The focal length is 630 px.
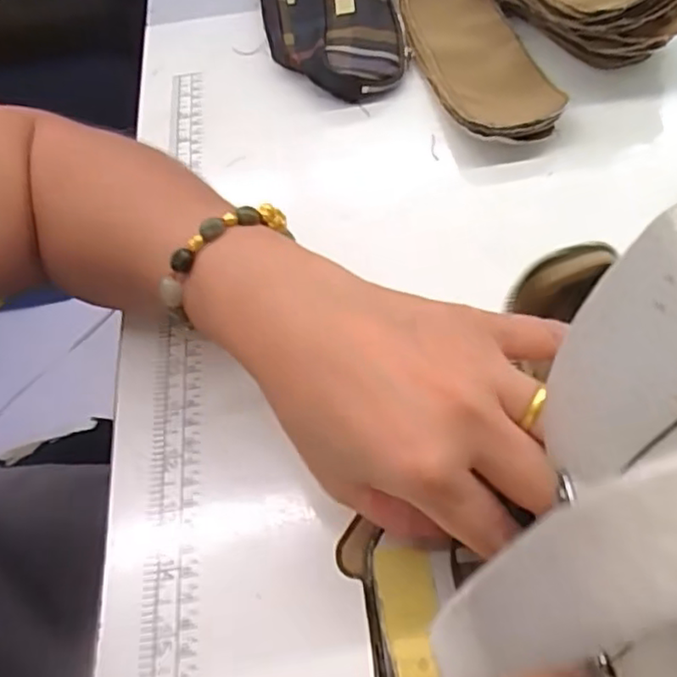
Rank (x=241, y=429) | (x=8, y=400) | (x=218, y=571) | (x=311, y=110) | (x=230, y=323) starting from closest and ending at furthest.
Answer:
(x=230, y=323)
(x=218, y=571)
(x=241, y=429)
(x=311, y=110)
(x=8, y=400)

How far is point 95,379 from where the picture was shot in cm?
78.7

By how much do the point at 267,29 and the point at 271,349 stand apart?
34.7 cm

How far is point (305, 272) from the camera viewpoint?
25.3 cm

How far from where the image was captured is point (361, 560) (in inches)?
11.20

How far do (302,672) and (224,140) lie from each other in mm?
323

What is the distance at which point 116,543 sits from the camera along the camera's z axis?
0.976 feet

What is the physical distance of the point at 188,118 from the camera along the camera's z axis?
448mm

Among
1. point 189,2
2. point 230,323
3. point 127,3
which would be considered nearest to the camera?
point 230,323

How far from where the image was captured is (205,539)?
11.54 inches

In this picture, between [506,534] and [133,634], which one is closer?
[506,534]

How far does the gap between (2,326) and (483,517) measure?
75.3 cm

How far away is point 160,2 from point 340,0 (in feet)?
0.549

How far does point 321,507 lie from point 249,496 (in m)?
0.034

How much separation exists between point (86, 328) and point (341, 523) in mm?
608

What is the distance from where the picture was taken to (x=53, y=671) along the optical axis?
1.270 feet

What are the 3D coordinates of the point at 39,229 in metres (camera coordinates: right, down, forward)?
(-0.151, -0.057, 0.328)

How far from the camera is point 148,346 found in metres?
0.350

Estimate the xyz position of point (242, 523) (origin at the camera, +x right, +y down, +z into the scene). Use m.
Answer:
(-0.042, 0.081, 0.295)

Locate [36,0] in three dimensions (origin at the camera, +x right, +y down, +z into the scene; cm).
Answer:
(-27.3, -30.9, 56.8)

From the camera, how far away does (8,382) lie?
782 millimetres

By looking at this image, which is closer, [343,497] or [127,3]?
[343,497]
